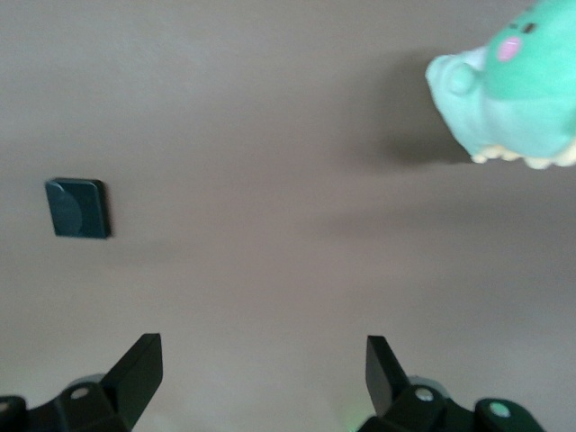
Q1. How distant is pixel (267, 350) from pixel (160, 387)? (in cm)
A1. 20.6 centimeters

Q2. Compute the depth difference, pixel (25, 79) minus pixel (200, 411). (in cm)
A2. -18.6 centimeters

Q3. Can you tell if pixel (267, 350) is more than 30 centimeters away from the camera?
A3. yes

